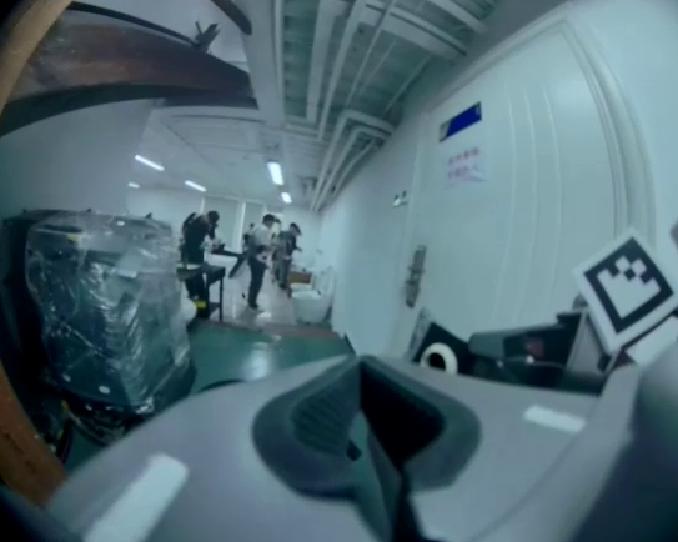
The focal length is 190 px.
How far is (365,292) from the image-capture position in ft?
5.557

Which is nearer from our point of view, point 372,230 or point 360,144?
point 372,230

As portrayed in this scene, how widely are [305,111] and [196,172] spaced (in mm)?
3564

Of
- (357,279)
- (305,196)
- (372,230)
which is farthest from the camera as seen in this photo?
(305,196)

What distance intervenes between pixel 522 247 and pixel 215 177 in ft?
17.563

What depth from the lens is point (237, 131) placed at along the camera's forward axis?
2.168 metres

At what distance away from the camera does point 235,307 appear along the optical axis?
120.79 inches

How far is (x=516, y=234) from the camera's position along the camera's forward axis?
43.3cm

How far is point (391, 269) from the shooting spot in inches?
49.75

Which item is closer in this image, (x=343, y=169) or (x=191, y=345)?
(x=191, y=345)

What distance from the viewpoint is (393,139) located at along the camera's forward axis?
1416 mm

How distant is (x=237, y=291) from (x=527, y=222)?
4519 mm

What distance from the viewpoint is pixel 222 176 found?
12.465ft

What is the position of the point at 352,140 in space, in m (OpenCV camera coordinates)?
(0.120, -1.380, 1.730)

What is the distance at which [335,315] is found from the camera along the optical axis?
8.984ft

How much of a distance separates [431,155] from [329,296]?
8.332 feet

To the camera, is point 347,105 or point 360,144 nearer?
point 347,105

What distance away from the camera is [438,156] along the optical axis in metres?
0.807

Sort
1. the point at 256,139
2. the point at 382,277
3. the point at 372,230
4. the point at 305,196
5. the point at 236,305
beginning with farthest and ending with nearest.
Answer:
1. the point at 305,196
2. the point at 236,305
3. the point at 256,139
4. the point at 372,230
5. the point at 382,277

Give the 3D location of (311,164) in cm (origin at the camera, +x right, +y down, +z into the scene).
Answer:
(-53.5, -195.5, 316.1)

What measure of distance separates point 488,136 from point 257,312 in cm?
345.5

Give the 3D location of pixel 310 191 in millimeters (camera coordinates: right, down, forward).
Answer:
(-670, -1786, 4039)

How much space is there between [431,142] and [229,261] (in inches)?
193.88
